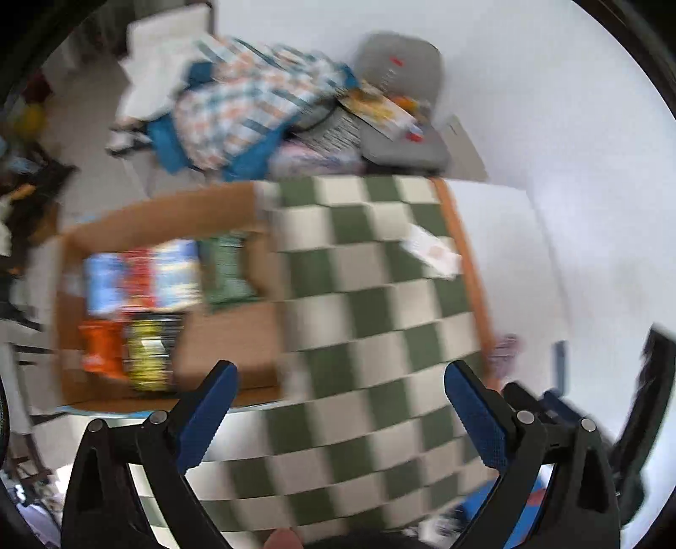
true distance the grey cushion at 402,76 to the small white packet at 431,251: 0.859 meters
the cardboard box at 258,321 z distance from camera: 0.338 meters
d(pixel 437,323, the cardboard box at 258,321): 0.282 meters
